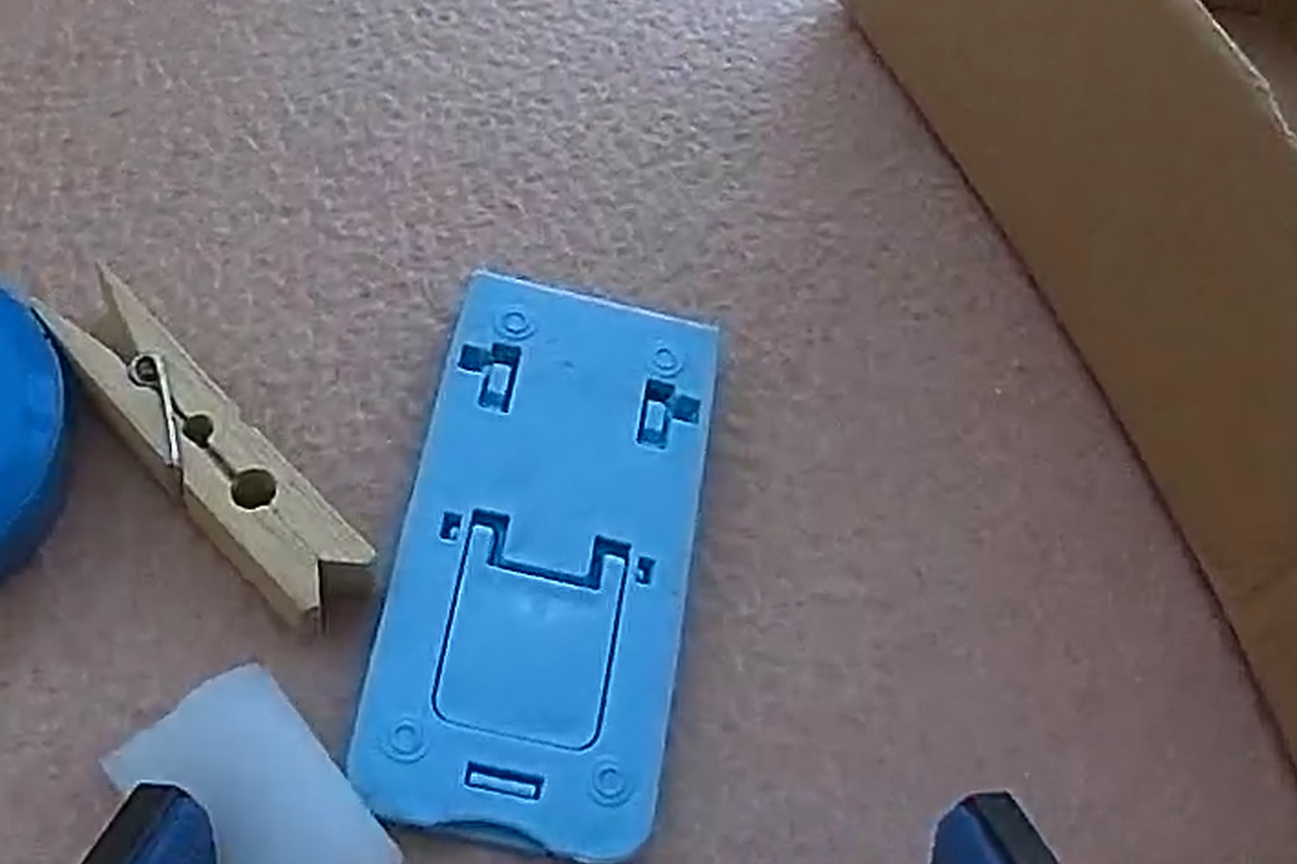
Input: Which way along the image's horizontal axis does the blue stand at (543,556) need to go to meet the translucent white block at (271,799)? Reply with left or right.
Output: Left
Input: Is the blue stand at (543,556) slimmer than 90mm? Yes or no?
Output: Yes
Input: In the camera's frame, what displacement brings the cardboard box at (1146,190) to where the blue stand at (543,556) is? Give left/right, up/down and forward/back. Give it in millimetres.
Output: Left by 93mm / down by 55mm / back by 12mm
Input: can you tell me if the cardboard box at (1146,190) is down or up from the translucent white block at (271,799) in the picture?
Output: Up
